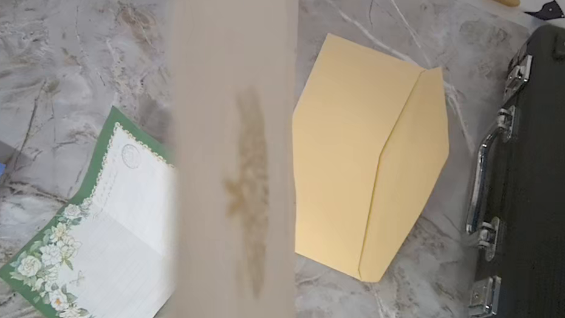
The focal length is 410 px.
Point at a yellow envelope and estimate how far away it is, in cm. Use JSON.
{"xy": [369, 112], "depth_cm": 40.2}
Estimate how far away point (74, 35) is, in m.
0.422
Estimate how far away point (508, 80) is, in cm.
38.3
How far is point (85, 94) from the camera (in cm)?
40.0
